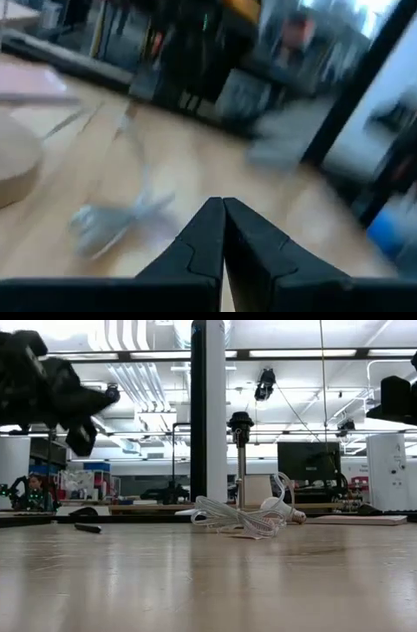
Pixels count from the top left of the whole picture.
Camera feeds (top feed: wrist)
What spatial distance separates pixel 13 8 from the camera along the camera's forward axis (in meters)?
0.89

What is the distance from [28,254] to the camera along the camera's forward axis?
245 millimetres

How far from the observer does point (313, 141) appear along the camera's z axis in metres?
0.73

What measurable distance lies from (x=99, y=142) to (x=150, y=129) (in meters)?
0.13

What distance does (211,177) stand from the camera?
1.642ft

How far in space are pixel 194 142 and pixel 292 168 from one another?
0.706ft

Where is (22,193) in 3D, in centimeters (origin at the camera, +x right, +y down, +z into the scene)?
(-17.1, 3.4, 28.7)

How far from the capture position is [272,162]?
24.63 inches

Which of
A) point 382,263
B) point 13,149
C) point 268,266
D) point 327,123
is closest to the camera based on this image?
point 268,266

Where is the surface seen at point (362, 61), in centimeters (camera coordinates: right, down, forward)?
(31.4, -19.2, 66.9)

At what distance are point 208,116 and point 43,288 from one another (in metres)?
0.67

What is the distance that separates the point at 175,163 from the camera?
49.0cm

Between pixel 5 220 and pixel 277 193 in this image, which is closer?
pixel 5 220

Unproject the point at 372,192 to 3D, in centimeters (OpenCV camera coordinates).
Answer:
(35.8, 7.9, 71.8)

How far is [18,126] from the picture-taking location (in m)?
0.34

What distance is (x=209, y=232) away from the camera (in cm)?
7.7

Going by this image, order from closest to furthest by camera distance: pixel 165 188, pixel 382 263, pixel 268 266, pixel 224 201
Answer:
pixel 268 266 < pixel 224 201 < pixel 165 188 < pixel 382 263

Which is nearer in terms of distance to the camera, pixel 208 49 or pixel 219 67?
pixel 208 49

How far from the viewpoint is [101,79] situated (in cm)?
63.0

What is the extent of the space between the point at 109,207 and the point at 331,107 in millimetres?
560

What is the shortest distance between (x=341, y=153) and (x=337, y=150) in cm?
1.6

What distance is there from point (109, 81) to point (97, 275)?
0.47 meters
